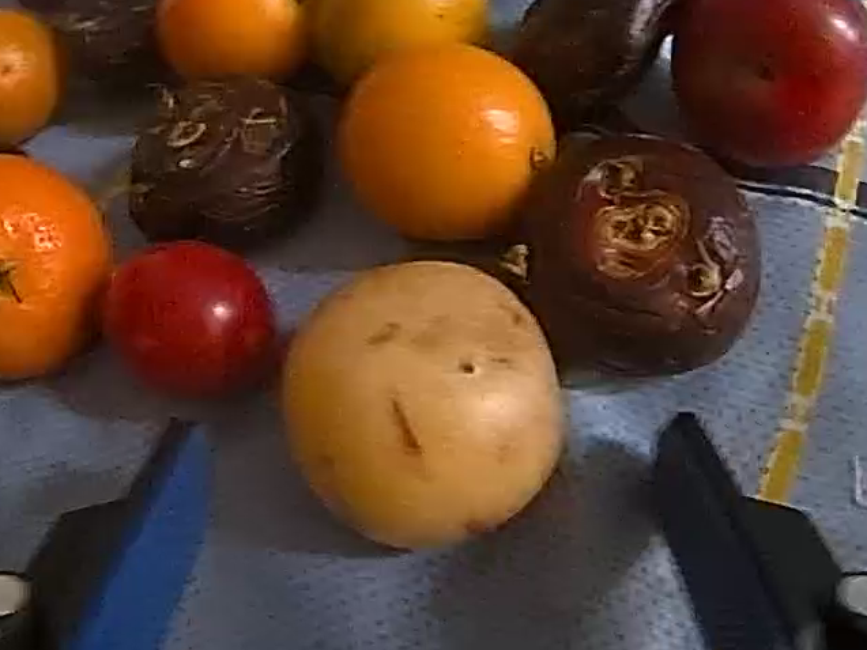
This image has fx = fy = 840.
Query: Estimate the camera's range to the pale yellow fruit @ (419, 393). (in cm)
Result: The pale yellow fruit @ (419, 393) sits about 10.8 cm away.
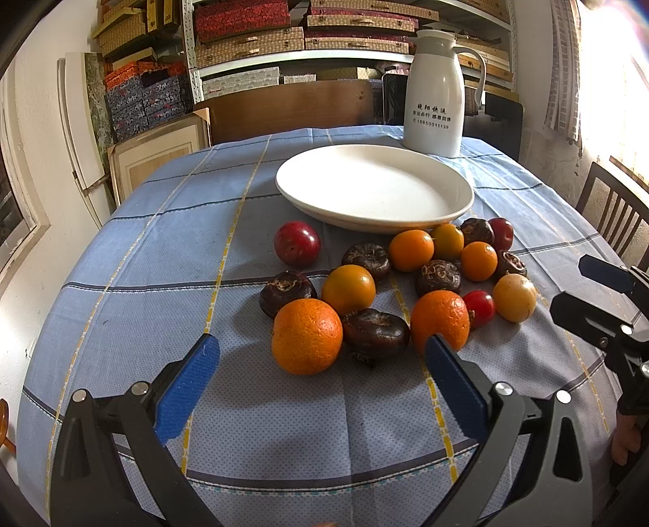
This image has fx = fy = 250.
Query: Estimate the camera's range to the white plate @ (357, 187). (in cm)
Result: The white plate @ (357, 187) sits about 32.9 cm away.
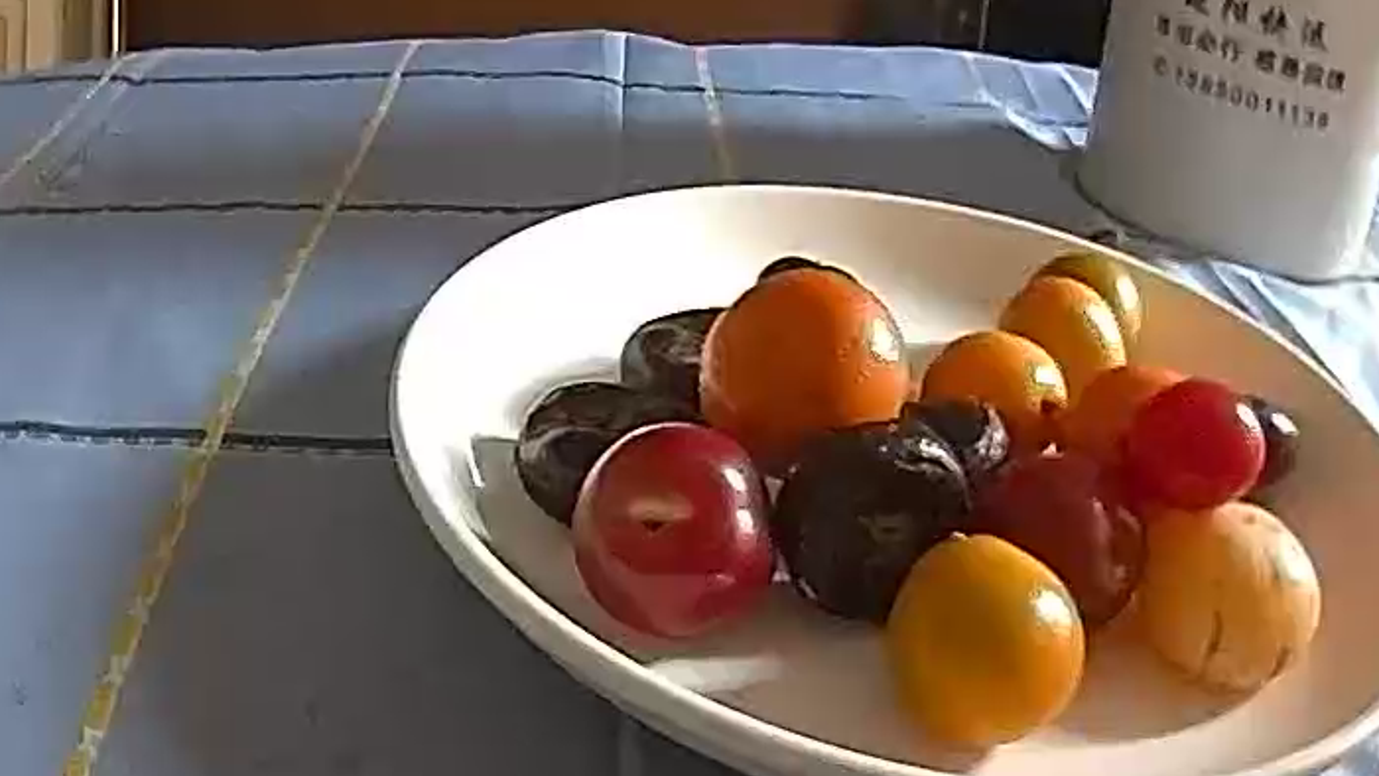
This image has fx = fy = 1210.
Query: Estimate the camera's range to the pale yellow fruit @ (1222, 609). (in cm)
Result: The pale yellow fruit @ (1222, 609) sits about 22.3 cm away.
